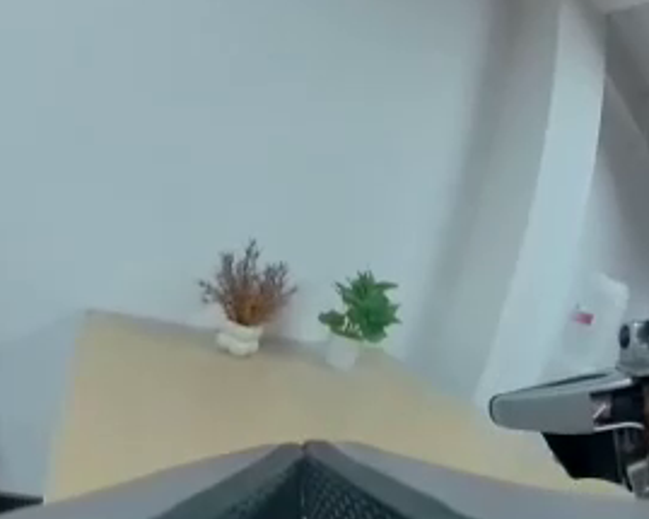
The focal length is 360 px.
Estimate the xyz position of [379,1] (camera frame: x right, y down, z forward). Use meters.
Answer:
(0.257, -1.179, 1.456)

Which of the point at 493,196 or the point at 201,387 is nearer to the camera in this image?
the point at 201,387

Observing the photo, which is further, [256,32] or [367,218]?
[367,218]

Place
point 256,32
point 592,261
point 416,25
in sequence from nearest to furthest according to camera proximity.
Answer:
point 256,32
point 416,25
point 592,261

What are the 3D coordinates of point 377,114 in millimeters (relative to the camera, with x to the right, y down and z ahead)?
(235, -638, 1535)

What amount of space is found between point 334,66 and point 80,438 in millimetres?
1475

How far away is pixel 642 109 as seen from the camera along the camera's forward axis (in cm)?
323.7

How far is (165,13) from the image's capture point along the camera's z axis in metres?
1.040

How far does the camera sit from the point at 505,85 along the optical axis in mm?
1973

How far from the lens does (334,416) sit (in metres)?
0.765

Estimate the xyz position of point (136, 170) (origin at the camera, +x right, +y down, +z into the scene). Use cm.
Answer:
(-60.0, -28.7, 107.0)

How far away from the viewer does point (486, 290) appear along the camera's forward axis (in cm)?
186.4

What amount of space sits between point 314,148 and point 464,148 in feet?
3.024

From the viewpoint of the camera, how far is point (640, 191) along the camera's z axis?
3382 millimetres

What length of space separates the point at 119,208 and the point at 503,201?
6.036 feet

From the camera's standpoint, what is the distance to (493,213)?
1919mm

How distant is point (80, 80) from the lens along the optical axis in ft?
3.110

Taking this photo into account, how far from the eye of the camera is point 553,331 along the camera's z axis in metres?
2.092

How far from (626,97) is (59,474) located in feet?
15.644

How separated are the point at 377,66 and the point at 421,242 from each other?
33.53 inches

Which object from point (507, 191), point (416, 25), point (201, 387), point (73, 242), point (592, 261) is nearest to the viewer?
point (201, 387)

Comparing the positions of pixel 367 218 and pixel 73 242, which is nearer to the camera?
pixel 73 242

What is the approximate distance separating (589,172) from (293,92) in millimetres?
2005
